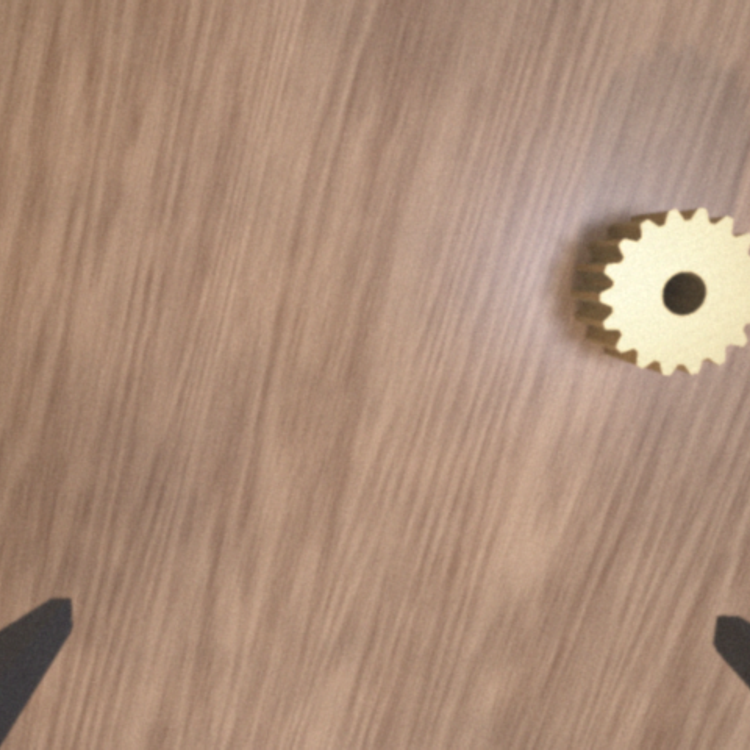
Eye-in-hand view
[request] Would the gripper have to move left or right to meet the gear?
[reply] Relative to the gripper, the gear is on the right.
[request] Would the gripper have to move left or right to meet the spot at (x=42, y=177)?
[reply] Relative to the gripper, the spot at (x=42, y=177) is on the left.
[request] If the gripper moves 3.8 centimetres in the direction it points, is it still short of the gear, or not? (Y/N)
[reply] Y
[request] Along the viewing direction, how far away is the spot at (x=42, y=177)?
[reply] The camera sees the spot at (x=42, y=177) at a depth of 17.9 centimetres.
